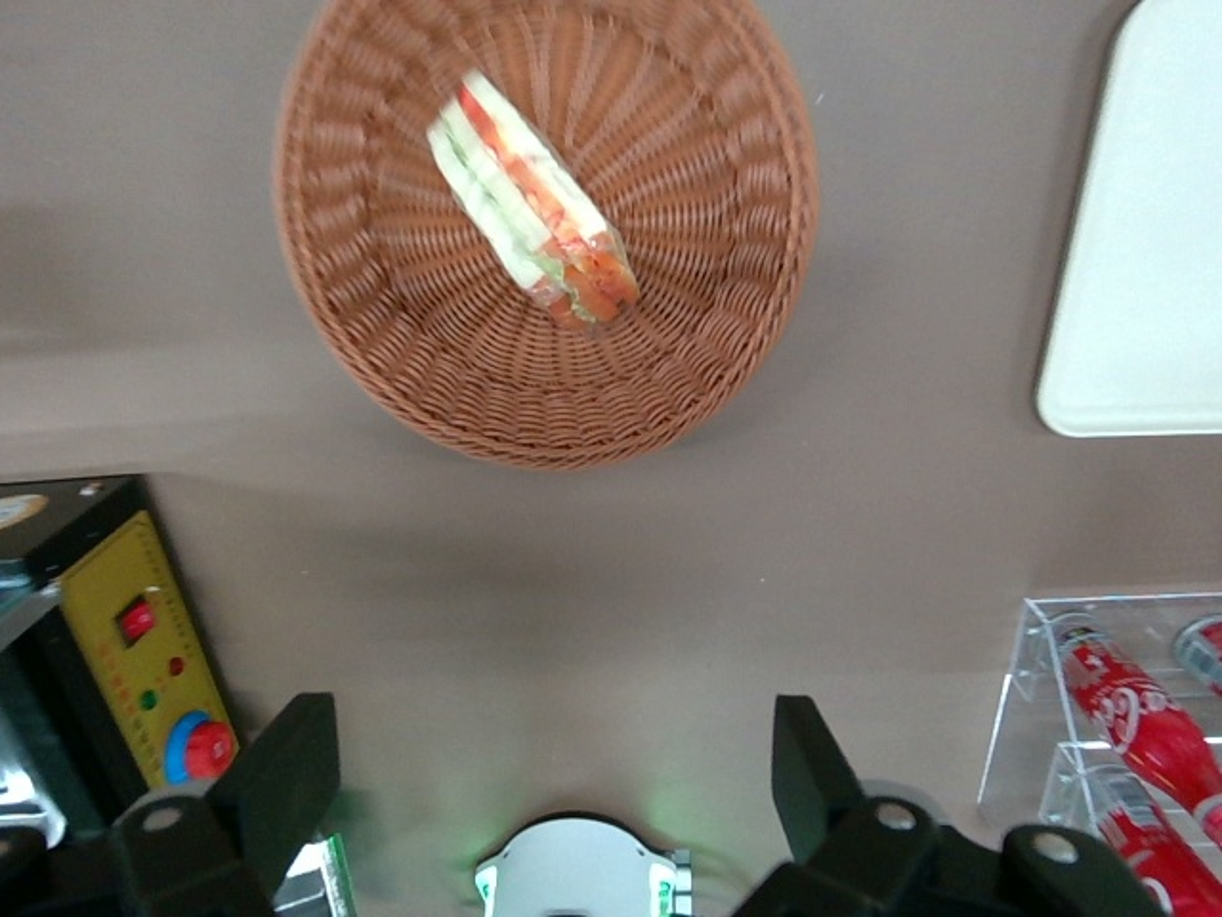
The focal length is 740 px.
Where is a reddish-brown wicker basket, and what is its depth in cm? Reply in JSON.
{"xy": [669, 104], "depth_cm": 41.6}
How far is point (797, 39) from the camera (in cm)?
41.1
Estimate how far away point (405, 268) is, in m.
0.456
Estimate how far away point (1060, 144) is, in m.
0.432
